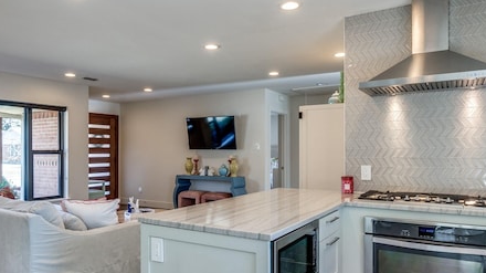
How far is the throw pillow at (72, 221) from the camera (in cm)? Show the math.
Edge pixels: (62, 218), (87, 228)
True size: about 23.2 cm
Size in the image = sqrt((87 - 62)^2 + (228 - 218)^2) = 27 px
Focal length: about 350 px
Distance from the camera = focal length * true size / size in the image = 350 * 23.2 / 27 = 300.7 cm
